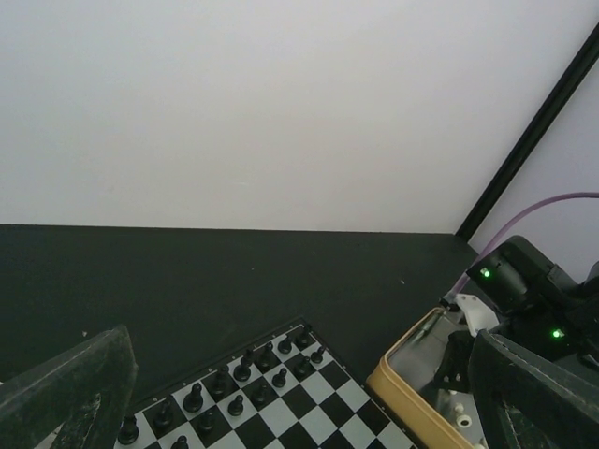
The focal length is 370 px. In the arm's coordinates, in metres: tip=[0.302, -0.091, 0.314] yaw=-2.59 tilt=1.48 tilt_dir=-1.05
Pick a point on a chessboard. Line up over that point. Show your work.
Chessboard: at (279, 393)
Going straight down, the gripper lands: below the picture
Gap right in the picture: about 0.059 m
Gap up in the picture: about 0.187 m
Picture right, in the arm's axes = (cos(yaw), sin(yaw)) = (cos(-2.59), sin(-2.59)) = (-0.852, -0.524)
Picture up, in the arm's axes = (-sin(yaw), cos(yaw)) = (0.524, -0.852)
Move = gap right * picture right + gap up * picture up = 0.059 * (-0.852, -0.524) + 0.187 * (0.524, -0.852) = (0.048, -0.190) m
New position = tip + move = (0.302, -0.091) + (0.048, -0.190) = (0.350, -0.281) m
Distance to move = sqrt(0.048^2 + (-0.190)^2) = 0.196 m
Lined up already (within 0.02 m)? 0.196 >= 0.02, so no
